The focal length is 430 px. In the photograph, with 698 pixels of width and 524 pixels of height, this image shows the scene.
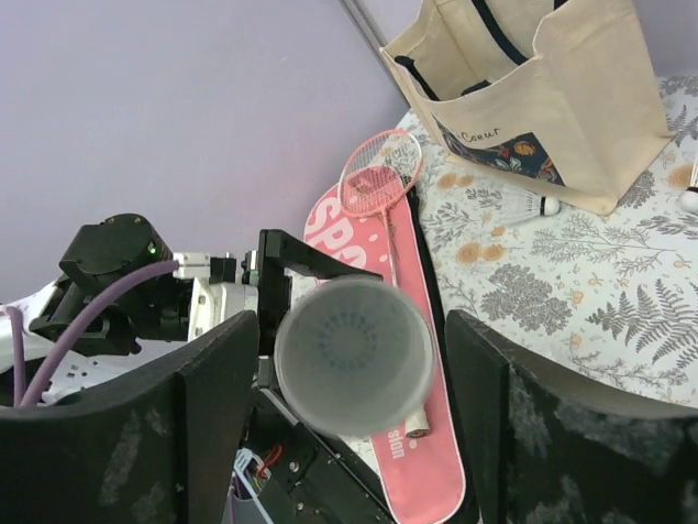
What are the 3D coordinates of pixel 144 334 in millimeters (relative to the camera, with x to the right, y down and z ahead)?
(-168, 59, 353)

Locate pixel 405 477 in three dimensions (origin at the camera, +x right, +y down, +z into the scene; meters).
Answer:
(0.067, 0.256, 0.506)

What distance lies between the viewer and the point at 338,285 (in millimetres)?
195

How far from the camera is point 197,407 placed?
3.55 inches

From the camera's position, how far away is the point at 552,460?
6.6 cm

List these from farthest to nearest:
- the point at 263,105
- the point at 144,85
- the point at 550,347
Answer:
the point at 263,105 → the point at 144,85 → the point at 550,347

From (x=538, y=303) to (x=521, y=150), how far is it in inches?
7.81

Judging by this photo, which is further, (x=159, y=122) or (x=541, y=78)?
(x=159, y=122)

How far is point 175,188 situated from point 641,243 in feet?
2.440

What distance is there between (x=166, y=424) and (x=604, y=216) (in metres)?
0.616

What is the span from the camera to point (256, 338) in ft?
0.473

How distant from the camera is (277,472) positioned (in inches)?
25.26

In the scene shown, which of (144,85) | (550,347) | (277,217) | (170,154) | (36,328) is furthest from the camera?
(277,217)

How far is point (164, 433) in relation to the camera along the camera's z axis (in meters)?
0.075

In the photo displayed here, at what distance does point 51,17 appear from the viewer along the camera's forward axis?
637mm

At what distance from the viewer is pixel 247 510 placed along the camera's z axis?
0.643 metres

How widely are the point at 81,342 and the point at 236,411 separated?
0.992ft

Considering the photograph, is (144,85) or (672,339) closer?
(672,339)

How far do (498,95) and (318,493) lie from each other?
54.8 centimetres

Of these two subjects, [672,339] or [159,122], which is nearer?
[672,339]

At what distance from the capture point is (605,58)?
0.474 metres

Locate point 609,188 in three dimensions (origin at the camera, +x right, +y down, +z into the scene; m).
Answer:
(0.331, -0.093, 0.540)

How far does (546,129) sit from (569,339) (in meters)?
0.249
